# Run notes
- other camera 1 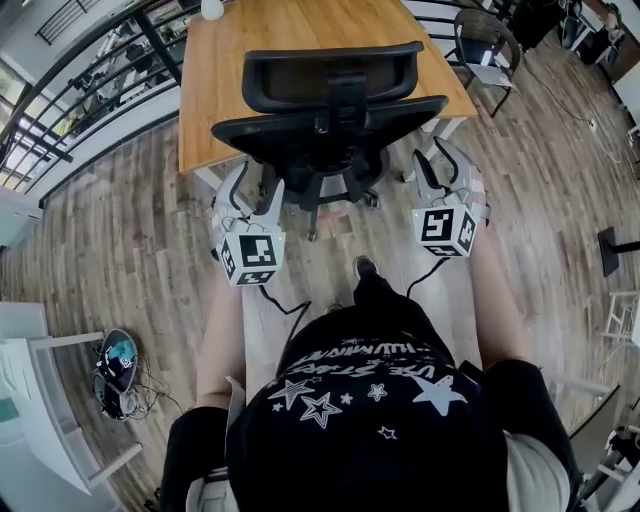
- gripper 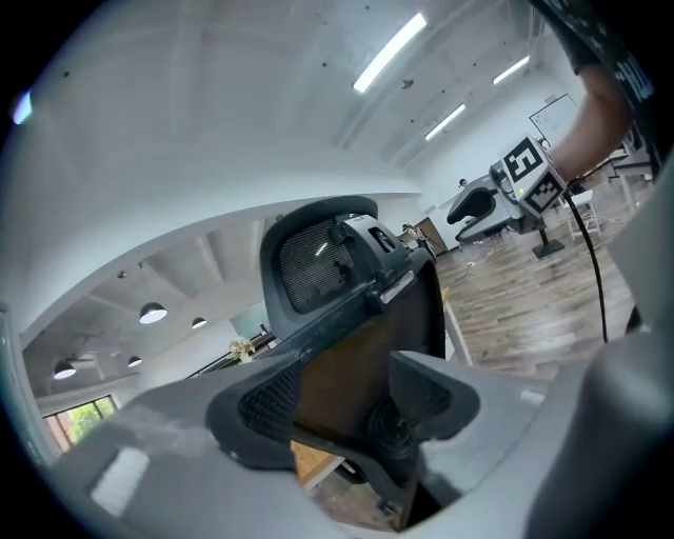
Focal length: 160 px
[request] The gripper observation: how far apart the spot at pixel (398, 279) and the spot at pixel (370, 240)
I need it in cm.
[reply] approx. 7.5 cm
